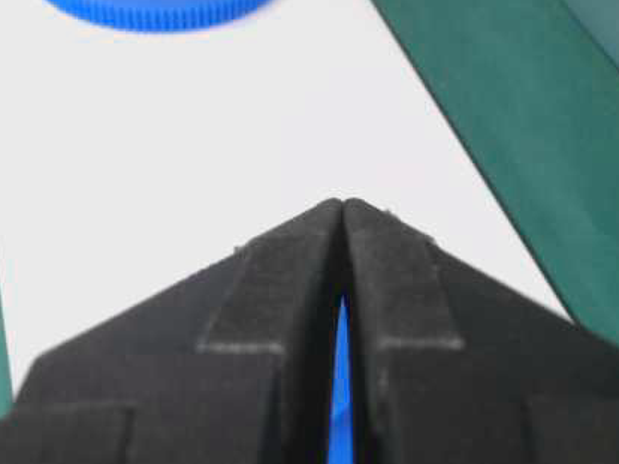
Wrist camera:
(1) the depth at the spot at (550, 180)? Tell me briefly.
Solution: Estimated at 38.7 cm.
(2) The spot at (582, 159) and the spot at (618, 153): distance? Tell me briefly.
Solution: Straight line: 1.6 cm.
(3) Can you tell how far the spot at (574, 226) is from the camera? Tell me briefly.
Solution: Approximately 37.1 cm.
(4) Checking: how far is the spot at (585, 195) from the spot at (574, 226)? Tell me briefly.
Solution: About 1.8 cm.
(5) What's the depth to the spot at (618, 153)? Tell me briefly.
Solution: Its depth is about 39.7 cm.
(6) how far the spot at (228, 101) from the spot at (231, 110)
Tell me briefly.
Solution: Around 0.5 cm, point to point.
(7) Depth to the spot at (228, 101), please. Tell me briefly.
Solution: The depth is 38.3 cm.
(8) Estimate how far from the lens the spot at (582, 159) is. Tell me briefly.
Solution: Its depth is about 39.5 cm.
